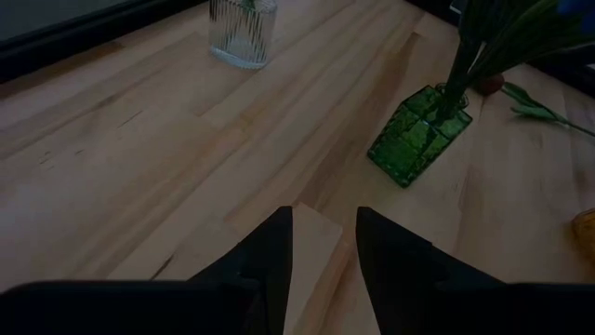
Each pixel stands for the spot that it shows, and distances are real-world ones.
I want to know how far point (429, 140) is from point (531, 279). Roughly is fine. around 16 cm
distance point (19, 33) and point (32, 230)
Roughly is fine. around 18 cm
What's the distance from my viewpoint to point (19, 33)? Roughly is fine. around 25 cm
Judging by depth only, is point (131, 136) nearer to the viewer than point (32, 230)? Answer yes or no. no
Let me check the distance from point (131, 136) to point (377, 20). Roughly is fine. around 43 cm
How much distance separates the camera from point (277, 194)? Roughly is fine. around 25 cm
Which of point (377, 20) and point (531, 279) is at the front, depth-wise? point (531, 279)
